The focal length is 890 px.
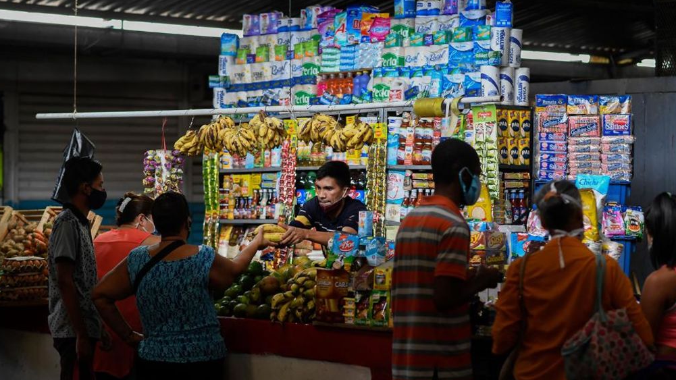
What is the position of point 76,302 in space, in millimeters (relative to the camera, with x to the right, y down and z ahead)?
(-1416, 611, 4801)

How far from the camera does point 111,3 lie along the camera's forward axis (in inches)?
412

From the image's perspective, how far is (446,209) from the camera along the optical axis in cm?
362

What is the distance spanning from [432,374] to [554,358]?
492 mm

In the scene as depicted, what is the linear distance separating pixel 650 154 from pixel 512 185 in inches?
103

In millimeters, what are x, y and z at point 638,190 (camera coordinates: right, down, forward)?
(3372, 0, 9952)

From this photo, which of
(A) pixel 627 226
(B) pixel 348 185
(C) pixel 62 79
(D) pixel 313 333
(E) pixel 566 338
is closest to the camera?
(E) pixel 566 338

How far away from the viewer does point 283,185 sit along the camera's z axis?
840cm

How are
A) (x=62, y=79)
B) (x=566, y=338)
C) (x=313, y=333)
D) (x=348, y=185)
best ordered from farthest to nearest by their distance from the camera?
(x=62, y=79)
(x=348, y=185)
(x=313, y=333)
(x=566, y=338)

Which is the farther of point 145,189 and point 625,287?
point 145,189

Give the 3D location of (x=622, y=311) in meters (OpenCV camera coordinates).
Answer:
(1.09, 0.47, 3.40)

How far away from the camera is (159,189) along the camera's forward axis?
8.39 meters

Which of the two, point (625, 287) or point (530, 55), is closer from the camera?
point (625, 287)

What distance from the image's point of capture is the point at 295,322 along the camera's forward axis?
527cm

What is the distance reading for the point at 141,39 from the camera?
437 inches

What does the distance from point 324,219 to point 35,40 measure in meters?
5.56

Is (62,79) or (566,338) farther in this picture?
(62,79)

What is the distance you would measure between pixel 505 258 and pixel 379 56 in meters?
3.82

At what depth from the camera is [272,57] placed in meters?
9.27

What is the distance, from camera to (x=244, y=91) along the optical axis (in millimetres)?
9509

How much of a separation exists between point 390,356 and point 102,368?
1740 millimetres

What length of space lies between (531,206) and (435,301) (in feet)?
16.2

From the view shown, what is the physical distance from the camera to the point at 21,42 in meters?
10.4
